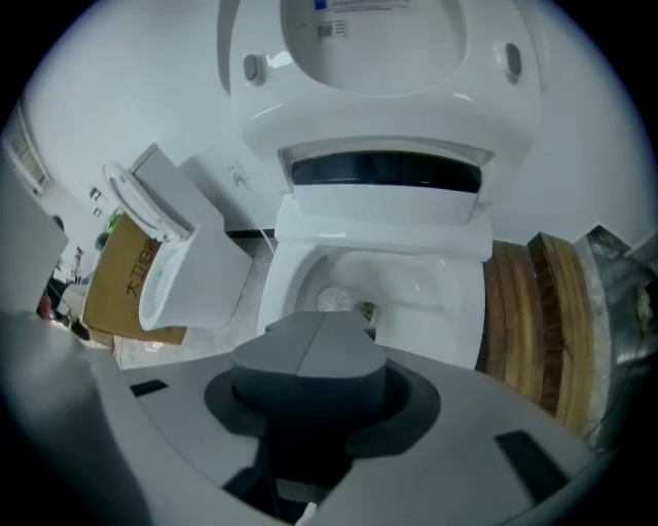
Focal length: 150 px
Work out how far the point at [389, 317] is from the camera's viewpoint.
Close to 40.1 cm.
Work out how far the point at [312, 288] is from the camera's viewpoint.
Close to 36.3 cm.
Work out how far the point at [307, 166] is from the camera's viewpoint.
Close to 22.5 cm.
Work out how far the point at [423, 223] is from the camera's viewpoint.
Close to 21.4 cm.
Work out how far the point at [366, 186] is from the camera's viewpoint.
Close to 20.2 cm.
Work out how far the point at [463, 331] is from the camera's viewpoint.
Close to 18.2 cm.
